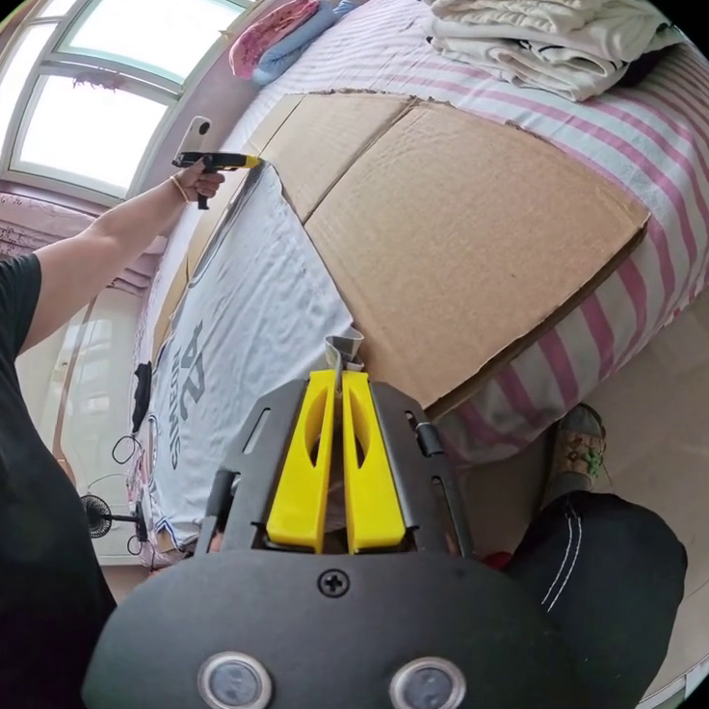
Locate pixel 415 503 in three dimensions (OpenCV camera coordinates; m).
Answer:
(0.017, 0.039, 0.064)

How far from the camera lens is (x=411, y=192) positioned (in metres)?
0.255

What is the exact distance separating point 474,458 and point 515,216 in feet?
0.767

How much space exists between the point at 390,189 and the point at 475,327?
0.620ft

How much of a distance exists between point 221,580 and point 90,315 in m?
2.711

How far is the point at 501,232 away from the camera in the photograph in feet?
0.625

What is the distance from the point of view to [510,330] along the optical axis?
0.176 metres

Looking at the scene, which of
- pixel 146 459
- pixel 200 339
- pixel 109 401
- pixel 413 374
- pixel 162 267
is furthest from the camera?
pixel 162 267

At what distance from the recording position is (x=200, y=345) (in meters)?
0.576

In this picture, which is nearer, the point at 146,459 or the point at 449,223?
the point at 449,223

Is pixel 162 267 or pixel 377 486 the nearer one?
pixel 377 486

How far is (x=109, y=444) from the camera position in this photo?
1.213m

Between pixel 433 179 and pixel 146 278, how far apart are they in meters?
2.770

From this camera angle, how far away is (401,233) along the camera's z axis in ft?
0.837

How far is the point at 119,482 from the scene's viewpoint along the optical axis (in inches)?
44.36

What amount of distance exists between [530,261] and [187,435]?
2.235ft

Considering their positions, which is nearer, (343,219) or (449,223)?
(449,223)

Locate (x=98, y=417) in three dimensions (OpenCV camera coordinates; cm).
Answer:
(-168.7, 39.0, 125.5)

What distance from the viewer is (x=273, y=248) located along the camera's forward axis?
41.5 cm

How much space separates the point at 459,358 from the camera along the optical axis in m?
0.196

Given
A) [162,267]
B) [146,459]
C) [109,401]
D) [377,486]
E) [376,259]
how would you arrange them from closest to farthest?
[377,486], [376,259], [146,459], [109,401], [162,267]

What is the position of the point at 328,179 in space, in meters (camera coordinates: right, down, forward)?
(-0.033, -0.262, 0.361)

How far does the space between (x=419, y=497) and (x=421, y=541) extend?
1.3 cm
